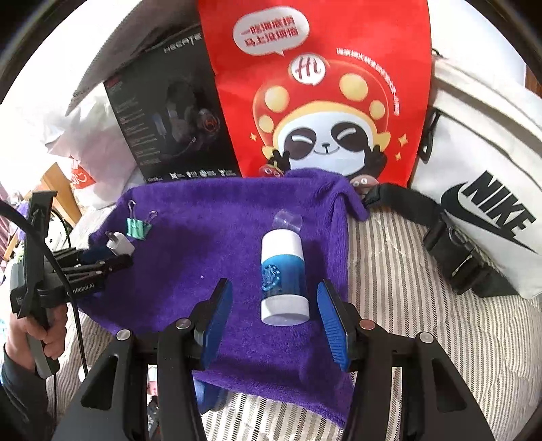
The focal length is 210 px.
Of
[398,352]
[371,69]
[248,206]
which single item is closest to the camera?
[398,352]

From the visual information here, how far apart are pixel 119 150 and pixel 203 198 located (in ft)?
0.70

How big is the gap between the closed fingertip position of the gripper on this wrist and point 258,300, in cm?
5.4

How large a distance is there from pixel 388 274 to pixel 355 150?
0.446 ft

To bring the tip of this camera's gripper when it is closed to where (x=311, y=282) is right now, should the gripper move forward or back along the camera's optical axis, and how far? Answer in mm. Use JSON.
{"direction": "forward", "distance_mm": 50}

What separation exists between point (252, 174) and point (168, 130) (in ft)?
0.48

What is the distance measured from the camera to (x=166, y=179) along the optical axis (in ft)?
1.06

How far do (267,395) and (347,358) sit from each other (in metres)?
0.07

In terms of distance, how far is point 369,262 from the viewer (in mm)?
188

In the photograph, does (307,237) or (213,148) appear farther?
(213,148)

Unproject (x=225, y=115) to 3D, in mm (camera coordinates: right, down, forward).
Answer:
(-58, -133, 211)

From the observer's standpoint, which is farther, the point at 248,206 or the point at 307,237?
the point at 248,206

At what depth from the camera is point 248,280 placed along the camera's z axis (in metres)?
0.19

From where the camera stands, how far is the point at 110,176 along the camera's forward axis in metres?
0.29

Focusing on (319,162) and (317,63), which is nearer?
(317,63)

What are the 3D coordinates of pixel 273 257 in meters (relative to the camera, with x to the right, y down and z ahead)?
(-0.001, 0.021, 0.162)

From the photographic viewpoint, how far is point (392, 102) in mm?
154

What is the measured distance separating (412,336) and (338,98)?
0.751 ft

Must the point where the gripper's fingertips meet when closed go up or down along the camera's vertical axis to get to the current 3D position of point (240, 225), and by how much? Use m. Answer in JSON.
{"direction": "up", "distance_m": 0.042}

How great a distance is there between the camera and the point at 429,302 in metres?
0.15

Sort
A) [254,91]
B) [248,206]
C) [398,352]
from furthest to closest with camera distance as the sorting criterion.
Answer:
[248,206], [254,91], [398,352]

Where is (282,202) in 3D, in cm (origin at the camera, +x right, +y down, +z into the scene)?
(0.8, -3.2, 23.5)

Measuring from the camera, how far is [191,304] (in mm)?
179

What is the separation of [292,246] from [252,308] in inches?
2.53

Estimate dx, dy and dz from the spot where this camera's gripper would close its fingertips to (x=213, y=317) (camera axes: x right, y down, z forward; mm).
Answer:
(-28, 1, -47)

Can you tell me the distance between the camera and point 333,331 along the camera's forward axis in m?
0.08

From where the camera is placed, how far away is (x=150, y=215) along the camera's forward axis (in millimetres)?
277
